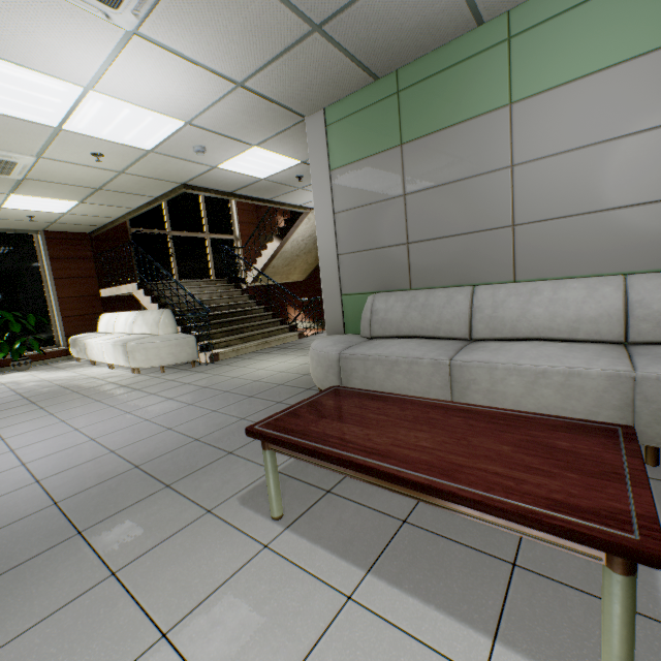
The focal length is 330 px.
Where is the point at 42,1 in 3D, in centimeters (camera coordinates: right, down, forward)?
(-192, -219, 221)

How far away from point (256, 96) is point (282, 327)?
17.4ft

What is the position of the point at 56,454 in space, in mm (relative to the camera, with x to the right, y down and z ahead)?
(-2415, 1096, 2910)

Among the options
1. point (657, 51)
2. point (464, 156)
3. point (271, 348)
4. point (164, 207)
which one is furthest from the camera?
point (164, 207)

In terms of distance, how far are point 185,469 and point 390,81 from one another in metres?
4.05

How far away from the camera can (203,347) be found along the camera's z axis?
6.16 meters

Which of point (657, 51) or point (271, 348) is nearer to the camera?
point (657, 51)

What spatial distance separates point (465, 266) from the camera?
10.6ft

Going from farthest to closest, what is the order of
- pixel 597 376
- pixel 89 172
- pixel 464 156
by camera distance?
pixel 89 172, pixel 464 156, pixel 597 376

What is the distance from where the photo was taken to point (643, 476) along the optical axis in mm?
1066

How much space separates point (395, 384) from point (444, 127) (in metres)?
2.46

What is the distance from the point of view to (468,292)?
122 inches

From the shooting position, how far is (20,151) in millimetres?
4172

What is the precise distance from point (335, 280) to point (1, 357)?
25.7 ft

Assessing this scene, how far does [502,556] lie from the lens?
1440 mm

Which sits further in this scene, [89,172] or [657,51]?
[89,172]

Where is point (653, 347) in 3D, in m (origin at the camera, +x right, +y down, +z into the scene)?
(2.15, 0.11, 2.20)

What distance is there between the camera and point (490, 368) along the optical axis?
238 cm

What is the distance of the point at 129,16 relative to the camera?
232cm

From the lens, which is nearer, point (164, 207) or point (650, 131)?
point (650, 131)

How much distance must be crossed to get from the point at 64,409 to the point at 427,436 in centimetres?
477

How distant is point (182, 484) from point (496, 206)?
3385mm

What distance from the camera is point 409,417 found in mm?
1692
